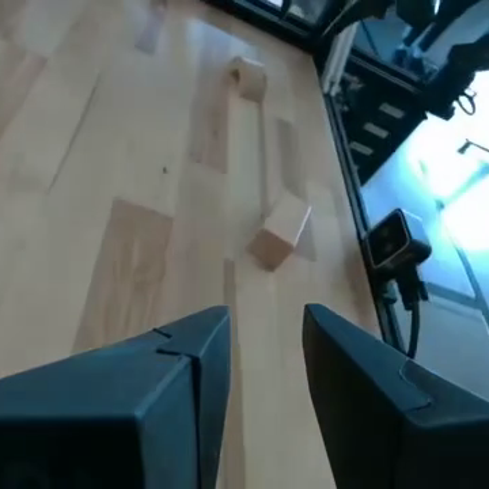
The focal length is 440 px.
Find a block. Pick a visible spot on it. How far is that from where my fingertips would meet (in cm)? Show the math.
Where the fingertips would meet: at (266, 326), depth ≈ 11.0 cm
Block: at (273, 243), depth ≈ 34.3 cm
Ahead = object depth − fingertip depth = 34.3 − 11.0 = 23.3 cm
Right of the fingertips ≈ 2.7 cm
Down from the fingertips ≈ -2.3 cm
Distance = √(ahead² + right² + down²) = √(23.3² + 2.7² + (-2.3)²) = 23.6 cm
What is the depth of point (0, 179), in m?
0.29
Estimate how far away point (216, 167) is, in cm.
40.5
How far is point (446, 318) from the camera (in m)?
1.91
